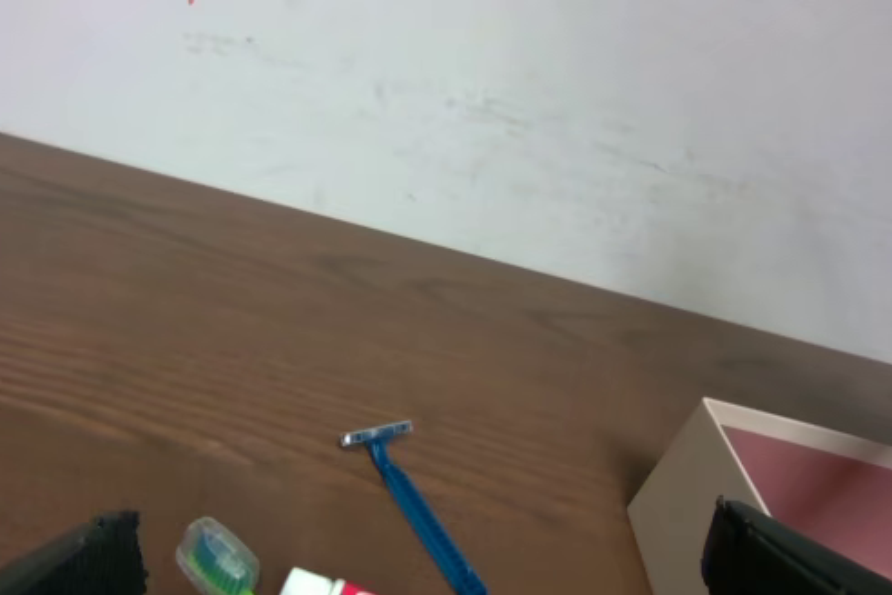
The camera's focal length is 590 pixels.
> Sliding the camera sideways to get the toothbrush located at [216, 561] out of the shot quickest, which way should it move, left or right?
right
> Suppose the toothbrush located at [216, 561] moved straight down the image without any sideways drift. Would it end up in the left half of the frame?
yes
